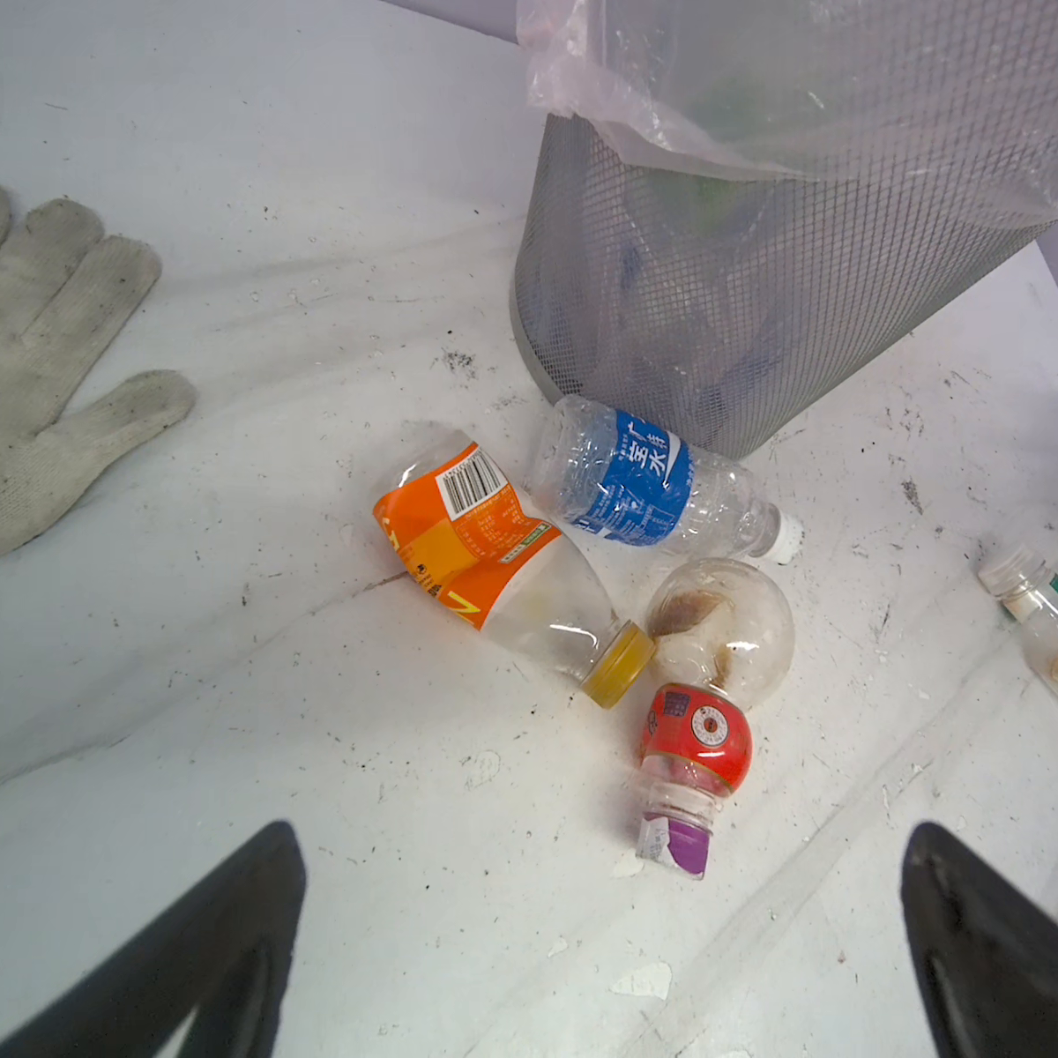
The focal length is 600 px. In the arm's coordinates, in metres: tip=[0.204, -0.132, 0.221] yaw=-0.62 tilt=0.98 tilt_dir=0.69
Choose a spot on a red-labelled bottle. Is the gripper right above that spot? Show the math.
Red-labelled bottle: at (697, 728)
Going straight down, the gripper lands at: (438, 848)
Offset right in the image ≈ 0.104 m
Offset up in the image ≈ 0.046 m
Image right, in the arm's axes = (cos(yaw), sin(yaw)) = (cos(-0.62), sin(-0.62)) = (0.814, -0.581)
Image up, in the arm's axes = (-sin(yaw), cos(yaw)) = (0.581, 0.814)
Move = offset right * image right + offset up * image up = 0.104 * (0.814, -0.581) + 0.046 * (0.581, 0.814) = (0.111, -0.023) m
Goal = tip + move = (0.204, -0.132) + (0.111, -0.023) = (0.315, -0.155) m
Length of the move = sqrt(0.111^2 + (-0.023)^2) = 0.113 m
Lined up (within 0.02 m)? 0.113 >= 0.02, so no
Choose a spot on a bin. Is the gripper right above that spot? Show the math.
Bin: at (693, 302)
Going straight down, the gripper lands at: (438, 848)
Offset right in the image ≈ 0.070 m
Offset up in the image ≈ 0.203 m
Image right, in the arm's axes = (cos(yaw), sin(yaw)) = (cos(-0.62), sin(-0.62)) = (0.814, -0.581)
Image up, in the arm's axes = (-sin(yaw), cos(yaw)) = (0.581, 0.814)
Move = offset right * image right + offset up * image up = 0.070 * (0.814, -0.581) + 0.203 * (0.581, 0.814) = (0.175, 0.125) m
Goal = tip + move = (0.204, -0.132) + (0.175, 0.125) = (0.379, -0.007) m
Length of the move = sqrt(0.175^2 + 0.125^2) = 0.215 m
Lined up (within 0.02 m)? 0.215 >= 0.02, so no
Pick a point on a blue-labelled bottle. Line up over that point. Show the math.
Blue-labelled bottle: at (634, 486)
Going straight down, the gripper lands at: (438, 848)
Offset right in the image ≈ 0.071 m
Offset up in the image ≈ 0.154 m
Image right, in the arm's axes = (cos(yaw), sin(yaw)) = (cos(-0.62), sin(-0.62)) = (0.814, -0.581)
Image up, in the arm's axes = (-sin(yaw), cos(yaw)) = (0.581, 0.814)
Move = offset right * image right + offset up * image up = 0.071 * (0.814, -0.581) + 0.154 * (0.581, 0.814) = (0.147, 0.084) m
Goal = tip + move = (0.204, -0.132) + (0.147, 0.084) = (0.351, -0.048) m
Length of the move = sqrt(0.147^2 + 0.084^2) = 0.169 m
Already lined up (within 0.02 m)? 0.169 >= 0.02, so no
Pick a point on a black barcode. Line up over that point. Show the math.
Black barcode: at (471, 483)
Going straight down, the gripper lands at: (438, 848)
Offset right in the image ≈ -0.008 m (as if seen from straight overhead; perspective puts the point's pixel right of the landing spot)
Offset up in the image ≈ 0.152 m
Image right, in the arm's axes = (cos(yaw), sin(yaw)) = (cos(-0.62), sin(-0.62)) = (0.814, -0.581)
Image up, in the arm's axes = (-sin(yaw), cos(yaw)) = (0.581, 0.814)
Move = offset right * image right + offset up * image up = -0.008 * (0.814, -0.581) + 0.152 * (0.581, 0.814) = (0.082, 0.128) m
Goal = tip + move = (0.204, -0.132) + (0.082, 0.128) = (0.286, -0.004) m
Length of the move = sqrt(0.082^2 + 0.128^2) = 0.152 m
Already lined up (within 0.02 m)? 0.152 >= 0.02, so no
